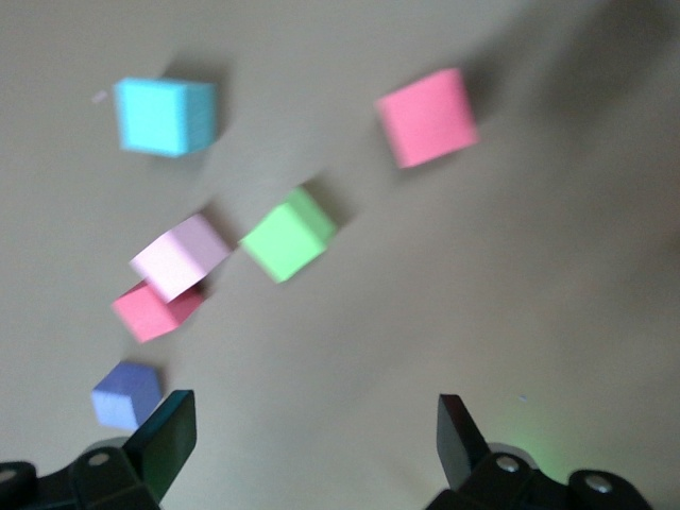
The range from the camera to the spot at (361, 413) is 55.1cm.
Looking through the camera, the spot at (539, 258) is about 42.0cm away.
The vector from the spot at (77, 221) to the spot at (109, 75) has a length of 18.7cm.
